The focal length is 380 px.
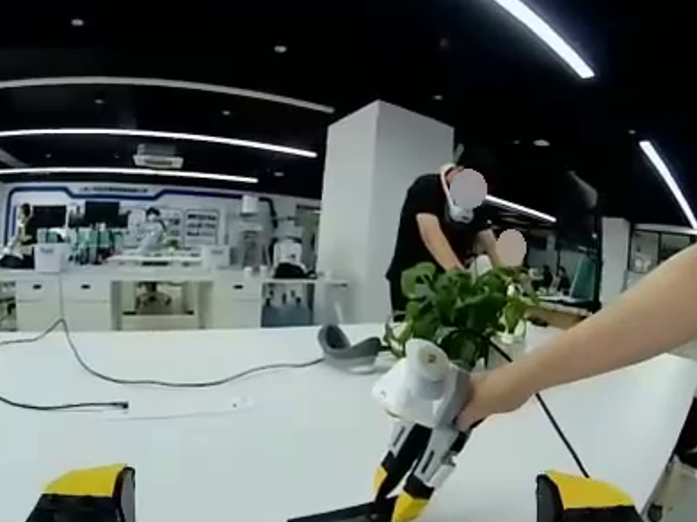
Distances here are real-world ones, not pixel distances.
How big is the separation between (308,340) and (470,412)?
83.5 cm

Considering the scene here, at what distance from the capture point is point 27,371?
1.844 ft

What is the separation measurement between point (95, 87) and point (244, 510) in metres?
4.03

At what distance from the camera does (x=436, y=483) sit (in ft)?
1.05

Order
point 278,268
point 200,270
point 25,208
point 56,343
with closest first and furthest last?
point 56,343, point 200,270, point 278,268, point 25,208

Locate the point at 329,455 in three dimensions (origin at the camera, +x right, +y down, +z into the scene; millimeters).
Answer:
(-26, 276, 484)

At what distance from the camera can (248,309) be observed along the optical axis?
2.81 metres

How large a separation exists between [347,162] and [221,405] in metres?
3.36

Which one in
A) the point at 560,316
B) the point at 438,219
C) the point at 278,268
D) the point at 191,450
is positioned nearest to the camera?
the point at 191,450

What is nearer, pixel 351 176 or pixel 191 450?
pixel 191 450

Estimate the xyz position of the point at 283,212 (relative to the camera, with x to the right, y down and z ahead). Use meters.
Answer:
(-0.872, -0.664, 5.005)

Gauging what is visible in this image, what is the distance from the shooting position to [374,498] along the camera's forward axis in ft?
1.27

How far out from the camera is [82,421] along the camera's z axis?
0.45 meters

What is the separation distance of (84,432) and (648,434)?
986 millimetres

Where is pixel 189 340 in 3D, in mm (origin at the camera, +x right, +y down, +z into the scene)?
(-454, 221, 987)

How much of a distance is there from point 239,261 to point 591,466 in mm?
3376

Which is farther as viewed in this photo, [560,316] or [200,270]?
[200,270]

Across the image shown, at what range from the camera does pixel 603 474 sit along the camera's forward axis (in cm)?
39.4

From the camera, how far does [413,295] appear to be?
0.90 metres

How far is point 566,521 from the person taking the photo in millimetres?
67

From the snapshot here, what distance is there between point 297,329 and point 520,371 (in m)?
1.00

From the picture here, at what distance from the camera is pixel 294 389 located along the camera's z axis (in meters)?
0.72

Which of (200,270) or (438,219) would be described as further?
(200,270)
